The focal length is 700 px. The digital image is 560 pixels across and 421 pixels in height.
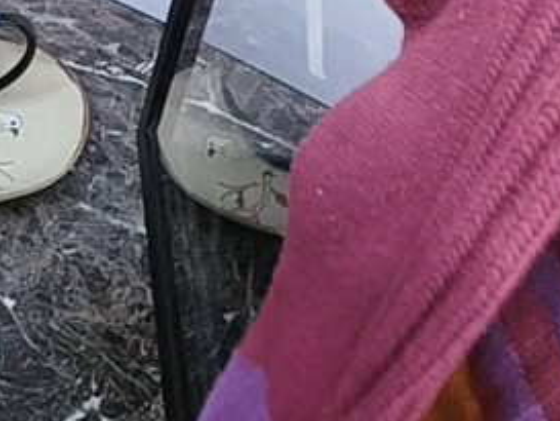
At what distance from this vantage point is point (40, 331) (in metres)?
0.37

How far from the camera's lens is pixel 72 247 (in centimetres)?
41.7

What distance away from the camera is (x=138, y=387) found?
36.6cm

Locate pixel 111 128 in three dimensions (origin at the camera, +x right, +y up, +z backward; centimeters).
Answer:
(-12.3, 6.3, -51.1)

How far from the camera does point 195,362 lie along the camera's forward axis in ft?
1.00

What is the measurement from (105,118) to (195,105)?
0.18 metres

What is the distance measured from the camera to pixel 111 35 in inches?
23.74

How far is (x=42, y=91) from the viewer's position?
0.48 metres

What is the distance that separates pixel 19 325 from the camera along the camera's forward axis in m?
0.36

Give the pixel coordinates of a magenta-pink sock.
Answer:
(497, 200)

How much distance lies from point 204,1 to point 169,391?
194 millimetres

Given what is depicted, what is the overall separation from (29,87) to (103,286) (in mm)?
176

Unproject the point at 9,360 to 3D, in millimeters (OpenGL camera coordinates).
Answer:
(-144, -78, -348)

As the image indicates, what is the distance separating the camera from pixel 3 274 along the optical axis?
1.266 ft
